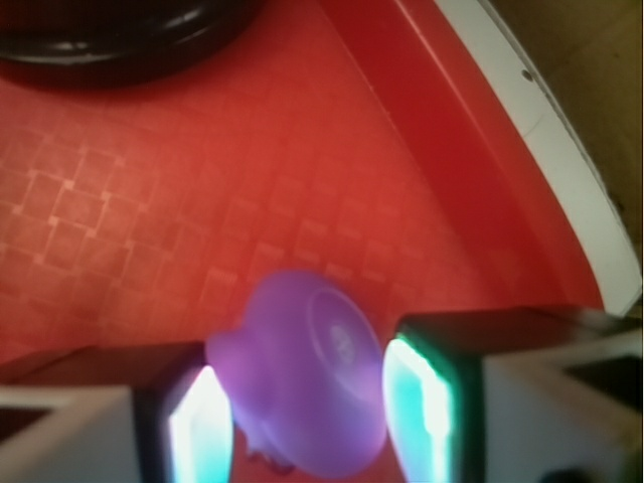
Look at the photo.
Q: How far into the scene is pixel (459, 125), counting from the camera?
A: 72 mm.
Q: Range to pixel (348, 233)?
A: 80 mm.
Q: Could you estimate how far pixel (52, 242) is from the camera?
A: 66 mm.
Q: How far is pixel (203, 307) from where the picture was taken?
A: 70 mm.
